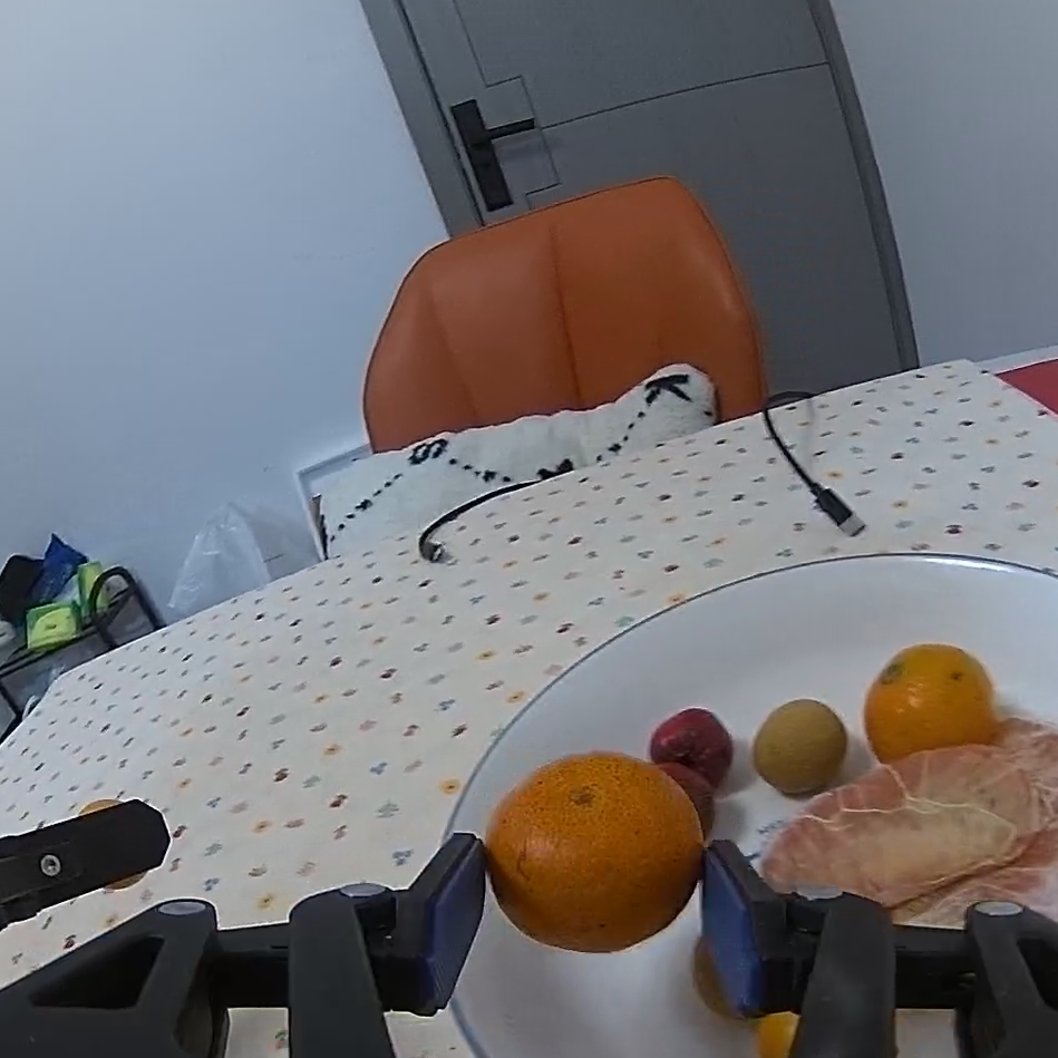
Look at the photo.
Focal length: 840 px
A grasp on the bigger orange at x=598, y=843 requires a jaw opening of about 3.5 centimetres.
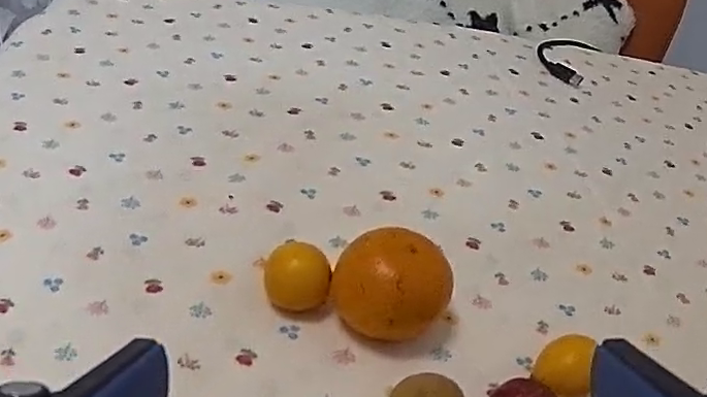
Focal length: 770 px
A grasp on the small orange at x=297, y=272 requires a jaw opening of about 2.4 centimetres.
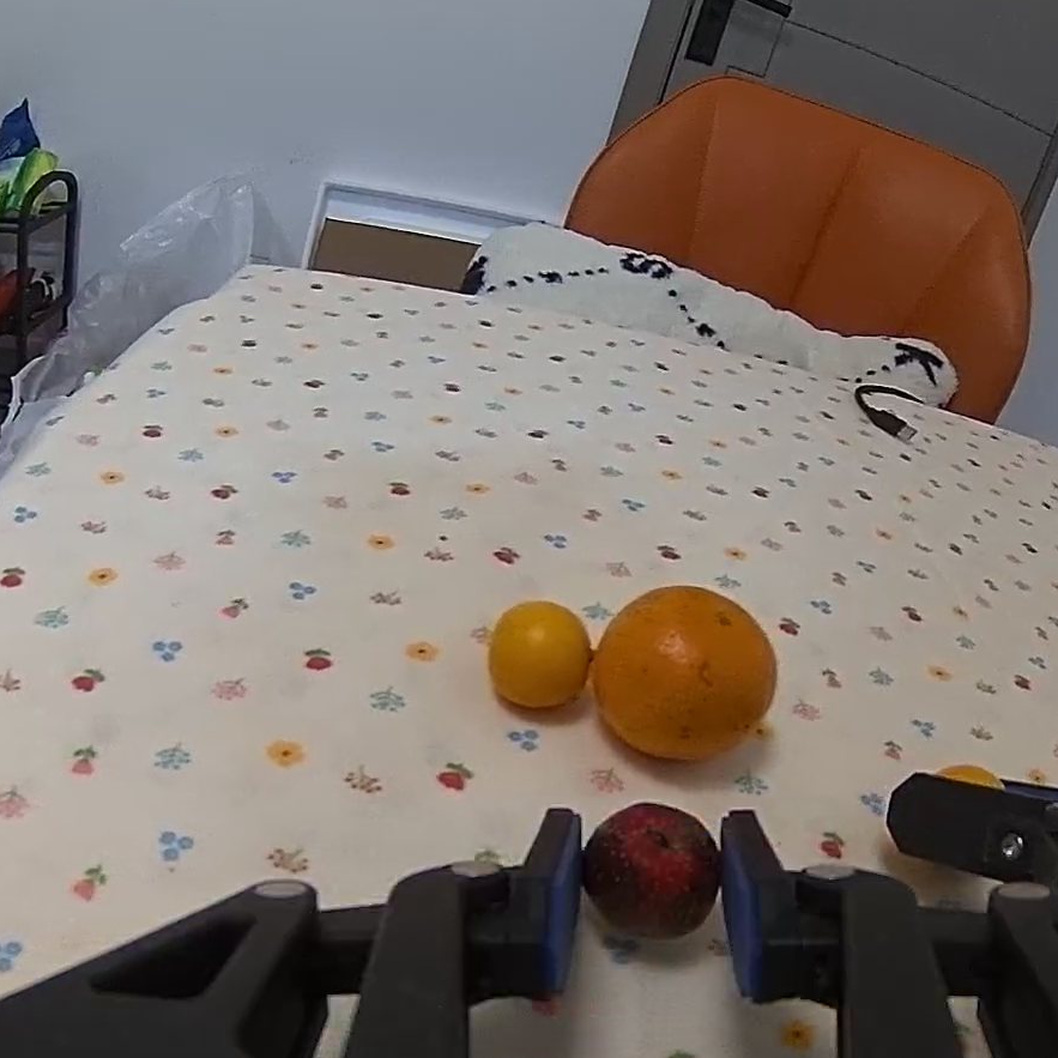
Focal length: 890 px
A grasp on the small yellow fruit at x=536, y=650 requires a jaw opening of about 2.4 centimetres.
